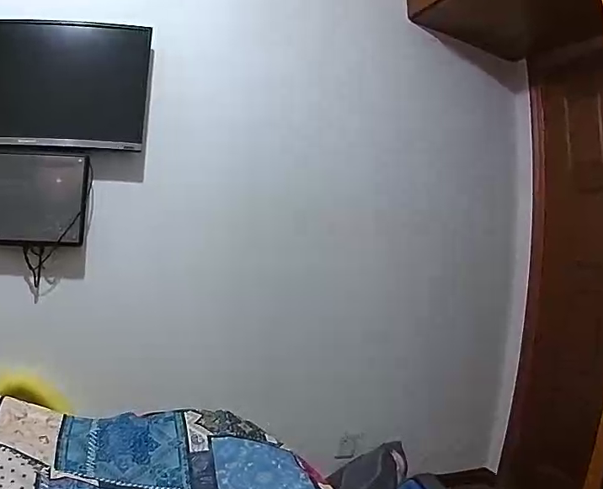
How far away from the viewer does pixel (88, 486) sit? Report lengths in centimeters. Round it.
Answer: 72
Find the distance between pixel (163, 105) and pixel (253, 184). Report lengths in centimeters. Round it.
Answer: 40
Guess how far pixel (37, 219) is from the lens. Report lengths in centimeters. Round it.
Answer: 141
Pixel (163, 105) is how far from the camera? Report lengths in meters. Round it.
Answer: 1.65
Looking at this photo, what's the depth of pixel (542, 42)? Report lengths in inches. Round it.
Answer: 80
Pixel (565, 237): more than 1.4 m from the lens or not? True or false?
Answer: True.
